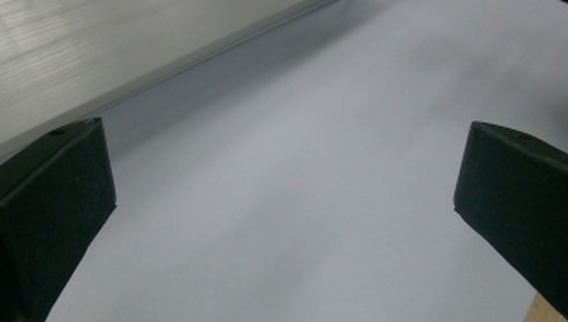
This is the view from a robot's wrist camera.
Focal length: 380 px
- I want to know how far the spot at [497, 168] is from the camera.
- The spot at [497, 168] has a depth from the camera of 3.4 inches.
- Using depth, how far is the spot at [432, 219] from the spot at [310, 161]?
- As the crow flies, the spot at [432, 219] to the spot at [310, 161] is 3.1 inches.
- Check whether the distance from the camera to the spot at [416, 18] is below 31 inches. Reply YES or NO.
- YES
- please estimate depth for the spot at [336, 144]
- The image puts the spot at [336, 144] at a depth of 9.9 inches.
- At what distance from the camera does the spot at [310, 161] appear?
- The range from the camera to the spot at [310, 161] is 9.4 inches.
